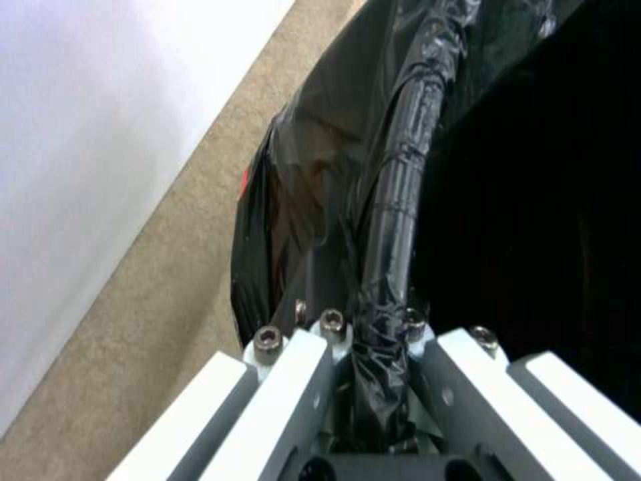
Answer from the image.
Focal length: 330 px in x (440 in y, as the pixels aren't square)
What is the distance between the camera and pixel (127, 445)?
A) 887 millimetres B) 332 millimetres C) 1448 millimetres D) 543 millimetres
B
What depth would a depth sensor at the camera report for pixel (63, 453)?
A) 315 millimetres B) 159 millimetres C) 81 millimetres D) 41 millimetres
A
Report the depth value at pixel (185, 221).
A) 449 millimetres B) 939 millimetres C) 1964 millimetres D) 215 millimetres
A
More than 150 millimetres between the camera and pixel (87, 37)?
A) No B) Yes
B
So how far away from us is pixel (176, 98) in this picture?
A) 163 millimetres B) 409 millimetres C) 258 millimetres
B
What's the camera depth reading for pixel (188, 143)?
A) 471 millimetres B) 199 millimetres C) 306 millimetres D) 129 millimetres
A
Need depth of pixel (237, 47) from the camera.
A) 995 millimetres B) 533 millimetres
B
